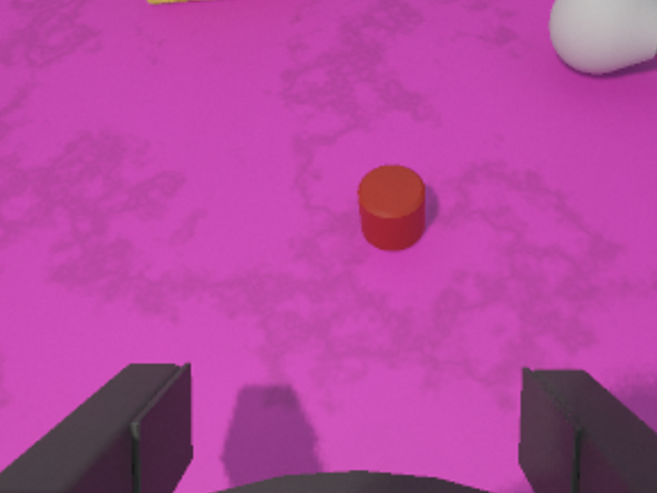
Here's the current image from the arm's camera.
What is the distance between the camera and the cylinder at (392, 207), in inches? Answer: 8.7
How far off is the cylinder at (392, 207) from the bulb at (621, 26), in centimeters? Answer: 10.5
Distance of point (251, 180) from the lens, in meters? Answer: 0.261
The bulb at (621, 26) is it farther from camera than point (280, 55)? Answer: no
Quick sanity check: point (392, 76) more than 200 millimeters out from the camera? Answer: yes
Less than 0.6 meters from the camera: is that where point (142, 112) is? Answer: yes
